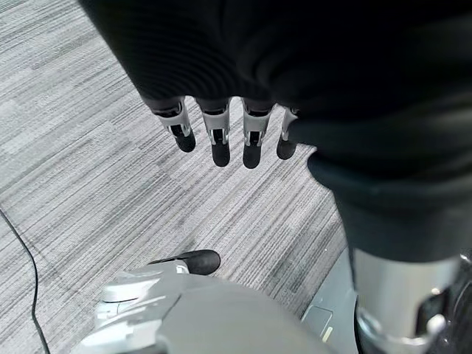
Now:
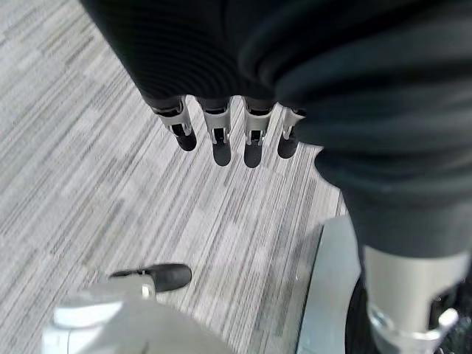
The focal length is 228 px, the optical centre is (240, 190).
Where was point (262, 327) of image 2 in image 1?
[277, 278]
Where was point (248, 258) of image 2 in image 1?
[285, 214]
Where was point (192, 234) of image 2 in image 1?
[243, 175]
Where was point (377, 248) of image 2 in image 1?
on the gripper
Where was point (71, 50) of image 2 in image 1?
hidden
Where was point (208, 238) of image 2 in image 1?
[255, 183]
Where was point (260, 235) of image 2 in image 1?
[301, 200]
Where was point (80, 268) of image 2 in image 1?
[155, 165]
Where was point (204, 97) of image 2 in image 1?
on the gripper
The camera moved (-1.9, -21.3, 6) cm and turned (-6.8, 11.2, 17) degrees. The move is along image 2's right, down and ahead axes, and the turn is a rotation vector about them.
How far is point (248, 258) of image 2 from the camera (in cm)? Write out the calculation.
Match in image 1: (285, 214)
Lens distortion: small
Without the rotation = (285, 214) rotated by (6.8, -11.2, -17) degrees = (241, 180)
Parallax in y = 180 - 258 = -78 px
Pixels from centre = 180 - 190 = -10 px
Depth = (focal length × move down - pixels from centre × move ahead) / parallax = (228 × (-21.3) - (-10) × 6) / (-78) = (-4856.4 - (-60)) / (-78) = -4796.4 / (-78) = 61.5 cm
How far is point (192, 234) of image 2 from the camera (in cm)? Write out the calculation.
Match in image 1: (243, 175)
Lens distortion: small
Without the rotation = (243, 175) rotated by (6.8, -11.2, -17) degrees = (189, 154)
Parallax in y = 154 - 234 = -80 px
Pixels from centre = 154 - 190 = -36 px
Depth = (focal length × move down - pixels from centre × move ahead) / parallax = (228 × (-21.3) - (-36) × 6) / (-80) = (-4856.4 - (-216)) / (-80) = -4640.4 / (-80) = 58.0 cm
